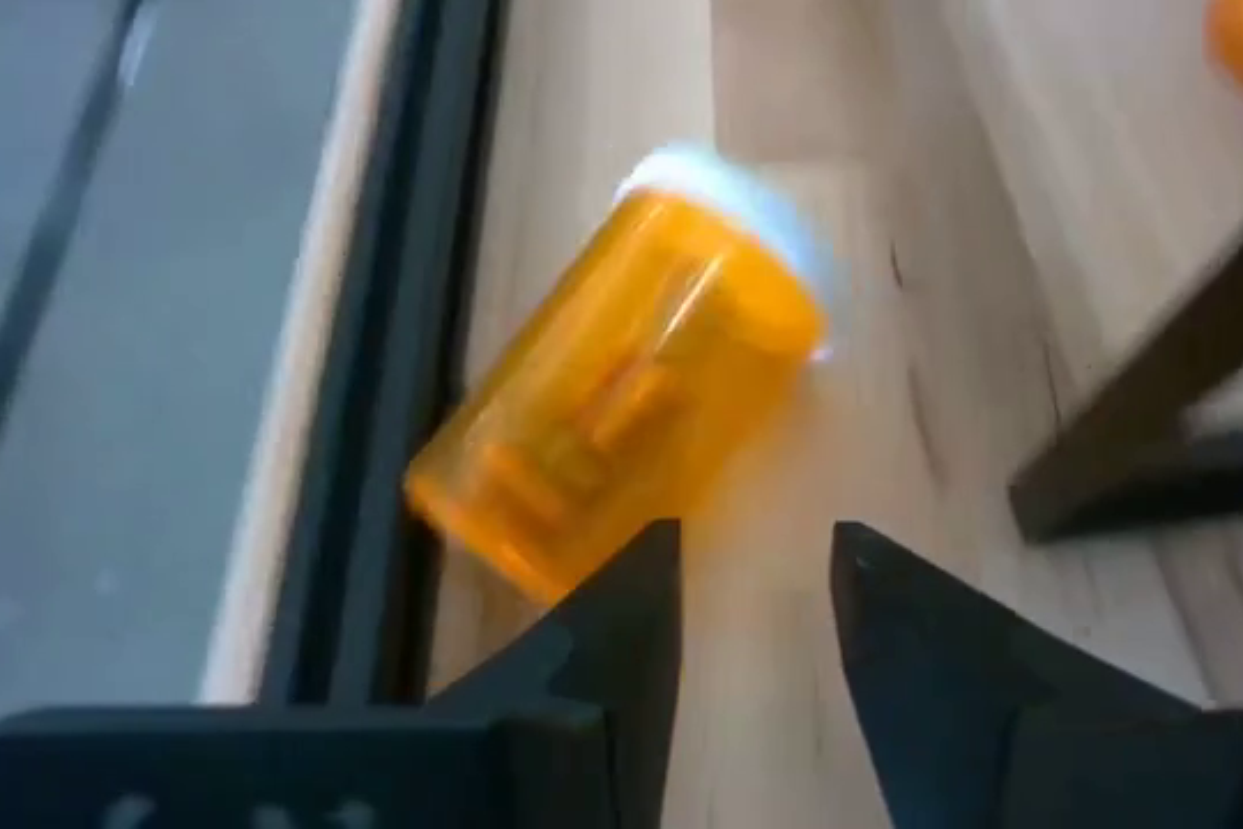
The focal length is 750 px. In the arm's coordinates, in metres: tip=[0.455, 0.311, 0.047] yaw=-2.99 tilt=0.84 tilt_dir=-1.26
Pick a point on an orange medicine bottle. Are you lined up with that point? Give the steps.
Orange medicine bottle: at (673, 335)
Where the gripper would land, going straight down: (775, 592)
Offset right in the image ≈ -0.010 m
Offset up in the image ≈ 0.027 m
Image right, in the arm's axes = (cos(yaw), sin(yaw)) = (cos(-2.99), sin(-2.99)) = (-0.989, -0.151)
Image up, in the arm's axes = (-sin(yaw), cos(yaw)) = (0.151, -0.989)
Move = offset right * image right + offset up * image up = -0.010 * (-0.989, -0.151) + 0.027 * (0.151, -0.989) = (0.014, -0.025) m
Goal = tip + move = (0.455, 0.311) + (0.014, -0.025) = (0.469, 0.286) m
Length of the move = sqrt(0.014^2 + (-0.025)^2) = 0.029 m
Lined up (within 0.02 m)? 0.029 >= 0.02, so no
